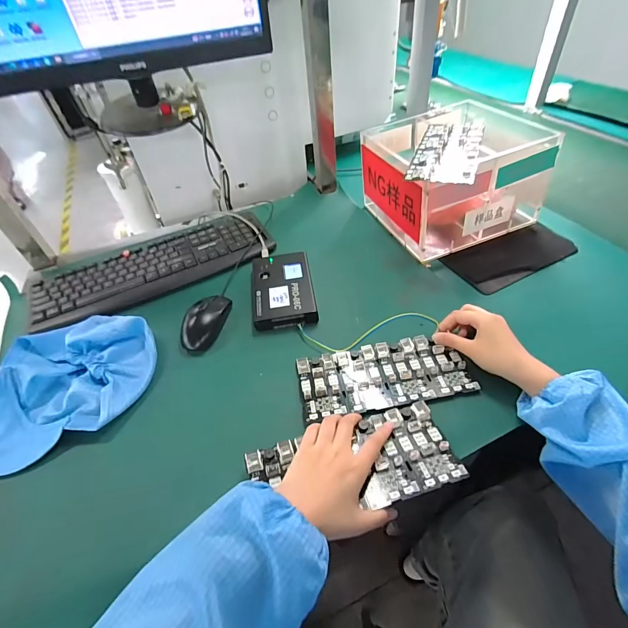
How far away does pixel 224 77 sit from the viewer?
757 mm

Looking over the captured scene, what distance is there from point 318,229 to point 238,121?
0.361 meters

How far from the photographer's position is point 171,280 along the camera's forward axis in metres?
0.638

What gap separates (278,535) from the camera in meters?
0.277

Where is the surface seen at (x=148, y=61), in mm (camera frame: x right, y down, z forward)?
(-251, -381, 540)

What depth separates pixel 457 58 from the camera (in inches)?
48.53

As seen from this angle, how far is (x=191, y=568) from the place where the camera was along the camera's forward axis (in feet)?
0.905

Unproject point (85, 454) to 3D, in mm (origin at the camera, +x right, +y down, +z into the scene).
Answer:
(-287, 176, 449)

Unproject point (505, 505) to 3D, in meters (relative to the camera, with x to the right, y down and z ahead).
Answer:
(0.316, 0.316, 0.588)

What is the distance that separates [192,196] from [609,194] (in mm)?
947

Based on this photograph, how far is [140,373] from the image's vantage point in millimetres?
513

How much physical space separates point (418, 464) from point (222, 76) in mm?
820

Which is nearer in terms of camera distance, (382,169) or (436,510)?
(382,169)

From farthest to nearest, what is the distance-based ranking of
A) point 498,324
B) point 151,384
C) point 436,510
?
point 436,510 → point 151,384 → point 498,324

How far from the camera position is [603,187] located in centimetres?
77.0

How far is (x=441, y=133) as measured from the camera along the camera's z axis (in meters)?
0.636

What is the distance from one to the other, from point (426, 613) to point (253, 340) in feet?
2.604

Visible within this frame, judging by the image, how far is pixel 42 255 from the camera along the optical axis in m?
0.720

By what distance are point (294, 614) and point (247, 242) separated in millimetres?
572

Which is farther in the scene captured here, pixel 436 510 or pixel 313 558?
pixel 436 510

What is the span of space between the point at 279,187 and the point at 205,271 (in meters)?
0.430

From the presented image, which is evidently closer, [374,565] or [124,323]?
[124,323]

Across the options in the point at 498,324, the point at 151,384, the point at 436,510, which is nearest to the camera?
the point at 498,324
